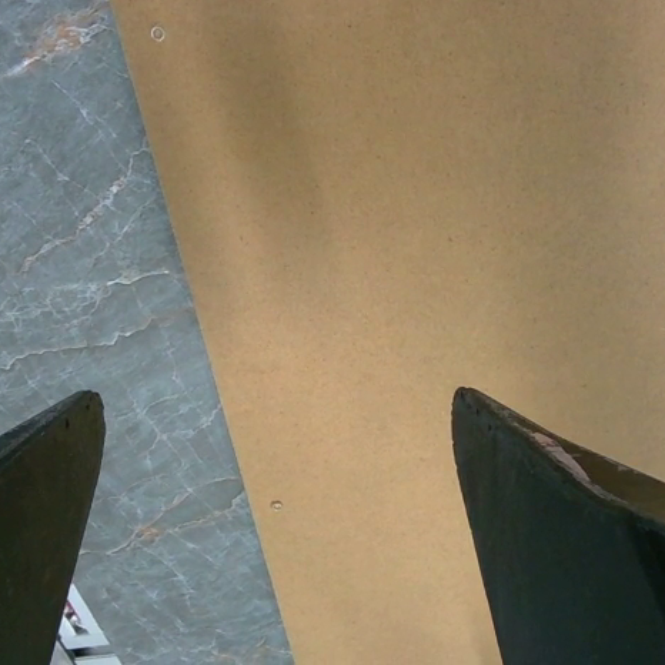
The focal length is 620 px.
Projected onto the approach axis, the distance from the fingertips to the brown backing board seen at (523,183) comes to 8.0 centimetres.
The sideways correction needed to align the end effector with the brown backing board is 8.0 centimetres to the right.
